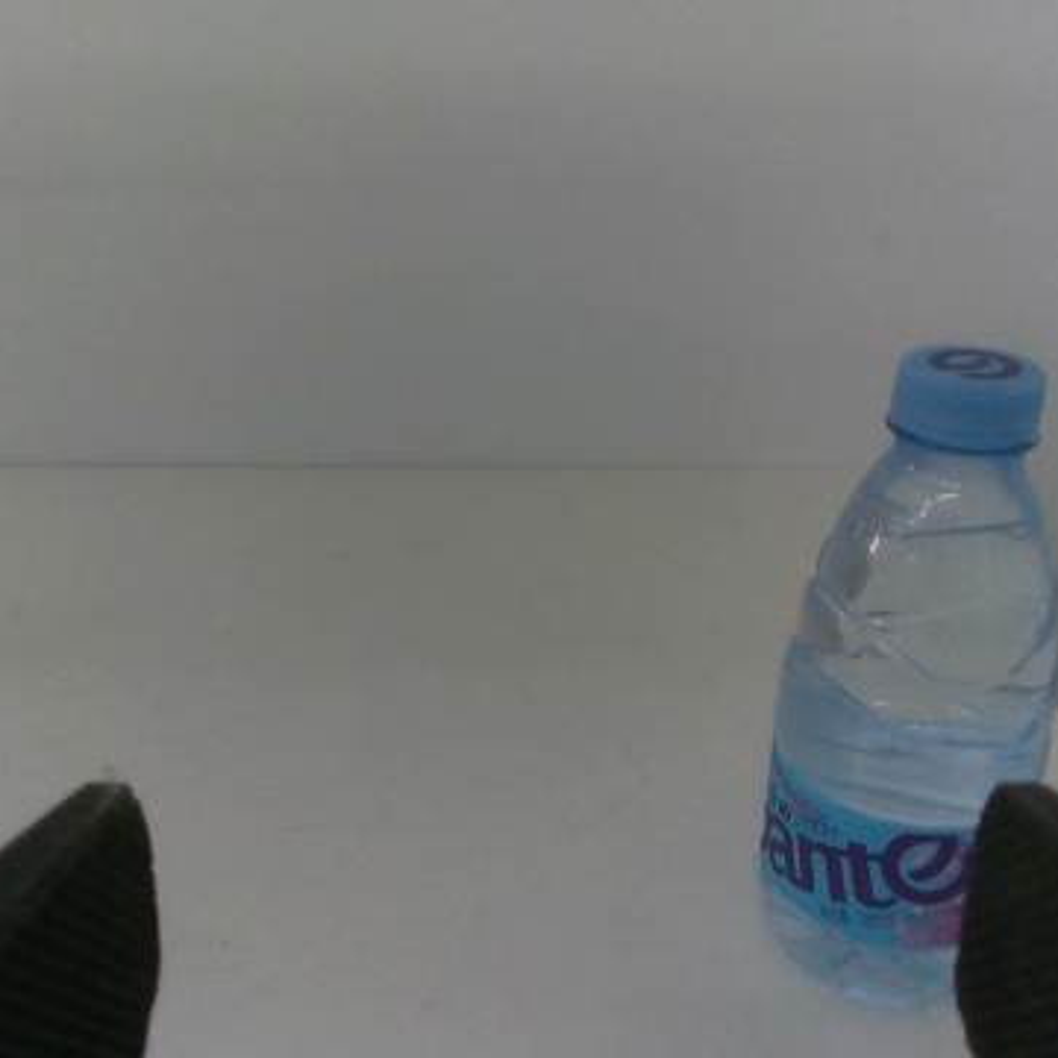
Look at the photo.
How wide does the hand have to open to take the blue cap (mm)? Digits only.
30
